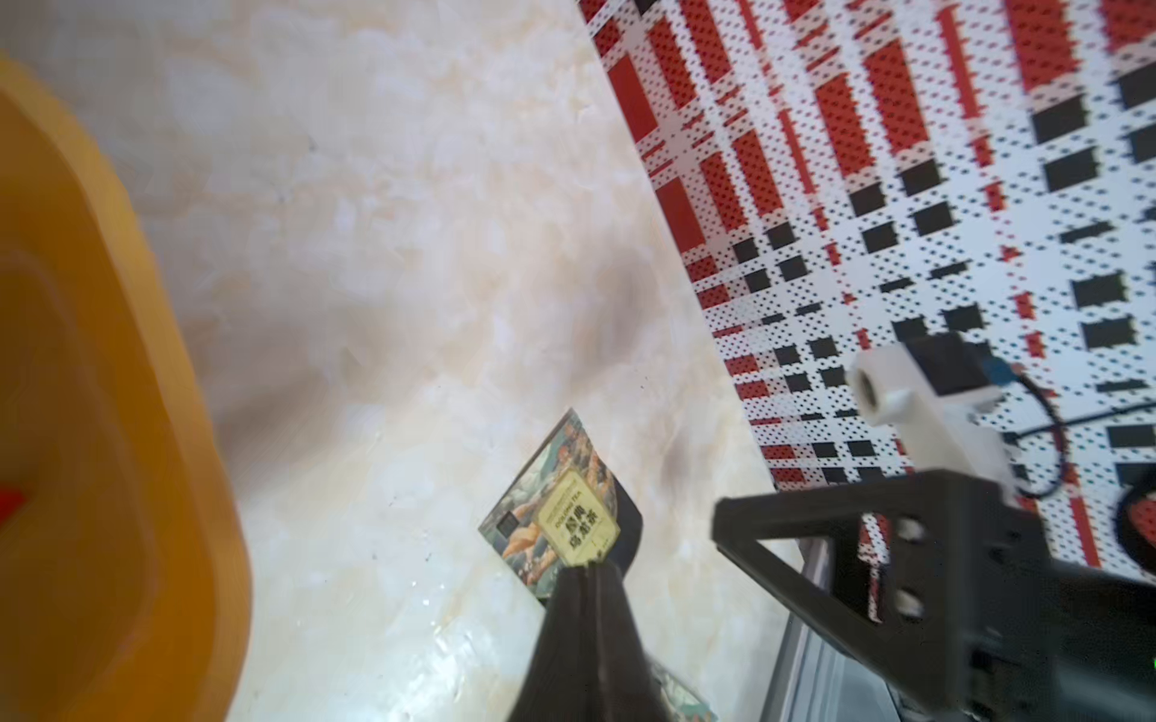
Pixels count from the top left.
Am I right that the yellowish pictured label is wider than 0.09 m?
no

Tell me the distance from the viewpoint to the yellowish pictured label.
I'd say 0.227 m.

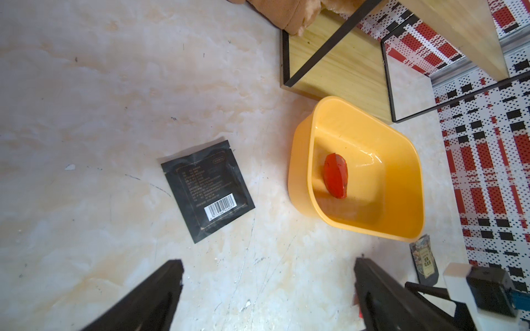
Am I right that the red tea bag is wider than 0.06 m?
no

Tell me the distance from the viewpoint to the red tea bag.
I'd say 0.251 m.

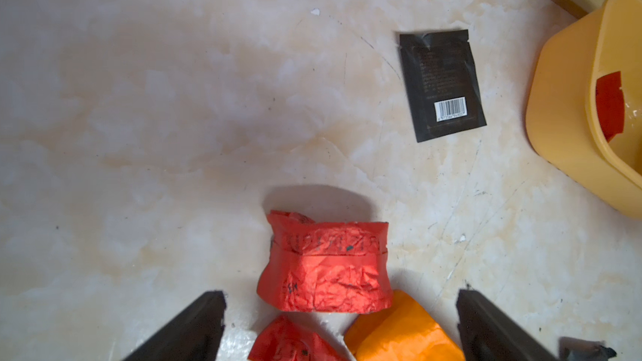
Tell me the distance from the viewpoint to the red sachet at column 324, row 272.
I'd say 0.158 m.

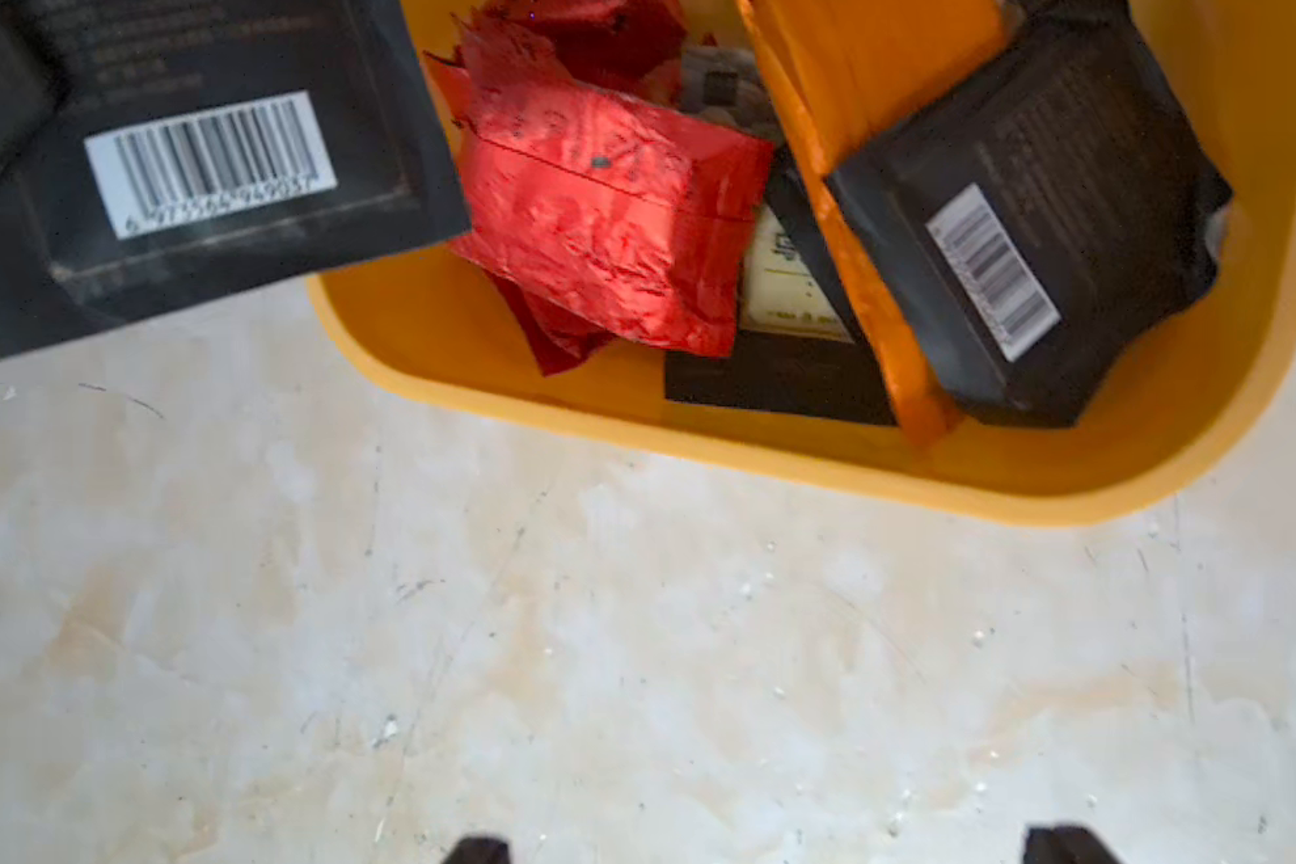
Tell me the distance from the viewpoint to the red sachet at column 611, row 193.
I'd say 0.218 m.

